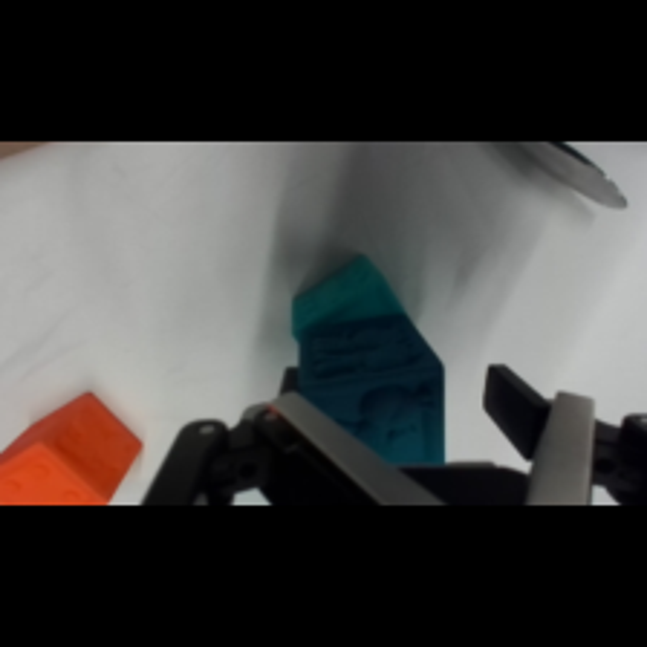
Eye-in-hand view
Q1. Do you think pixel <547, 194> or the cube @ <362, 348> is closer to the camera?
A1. It's the cube @ <362, 348>.

